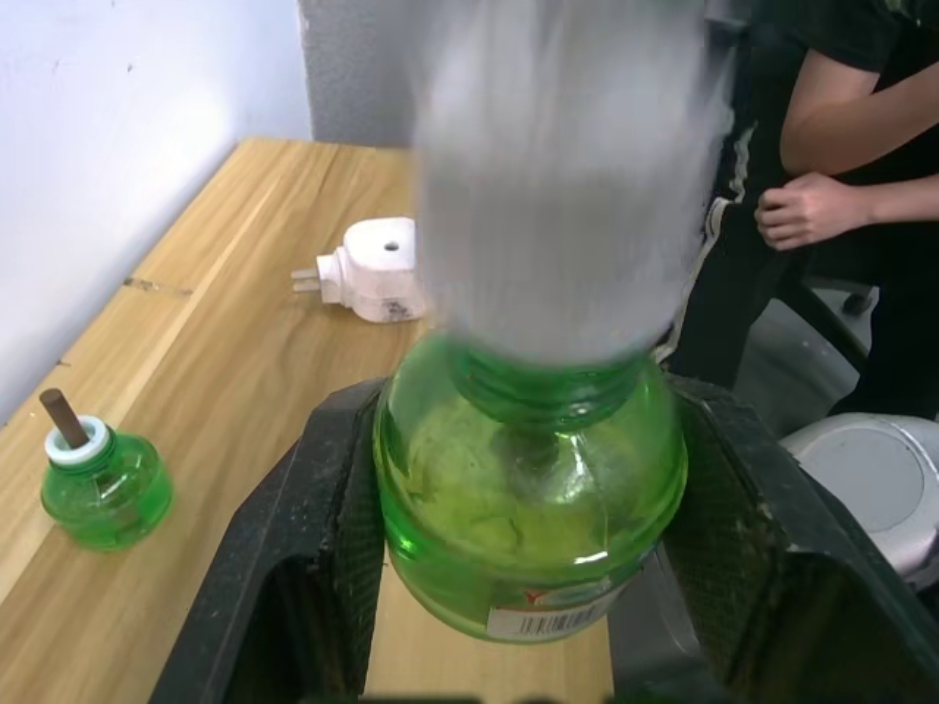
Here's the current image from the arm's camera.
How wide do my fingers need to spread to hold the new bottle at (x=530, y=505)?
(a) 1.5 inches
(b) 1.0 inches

a

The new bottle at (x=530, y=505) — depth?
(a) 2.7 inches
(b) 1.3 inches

a

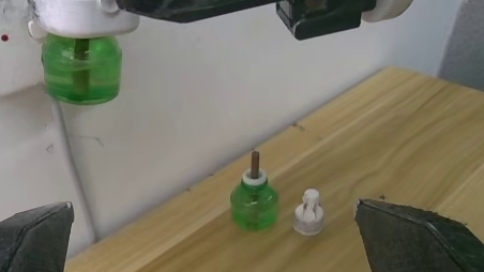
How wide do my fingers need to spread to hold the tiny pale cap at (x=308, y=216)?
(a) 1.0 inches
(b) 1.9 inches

a

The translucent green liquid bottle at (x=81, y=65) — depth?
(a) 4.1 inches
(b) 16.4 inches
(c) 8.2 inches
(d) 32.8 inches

c

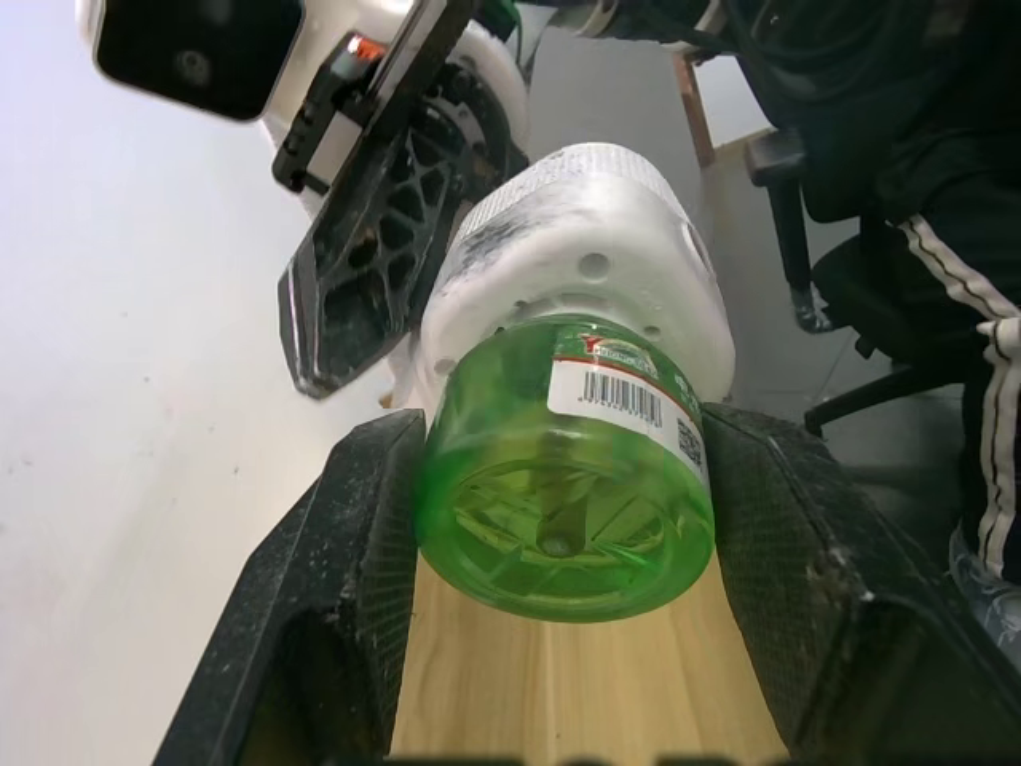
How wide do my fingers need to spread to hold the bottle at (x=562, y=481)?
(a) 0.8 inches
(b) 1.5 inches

b

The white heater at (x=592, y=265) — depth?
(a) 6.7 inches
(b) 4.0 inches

b

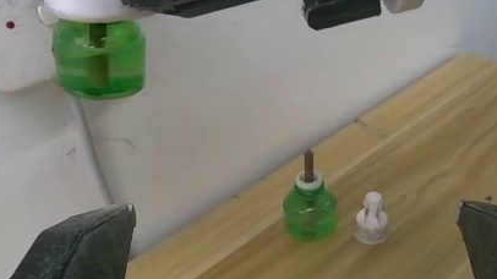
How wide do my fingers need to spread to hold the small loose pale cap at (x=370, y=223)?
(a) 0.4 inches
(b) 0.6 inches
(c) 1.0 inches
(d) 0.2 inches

c

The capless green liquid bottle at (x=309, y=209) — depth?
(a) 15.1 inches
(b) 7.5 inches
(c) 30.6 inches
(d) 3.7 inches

a

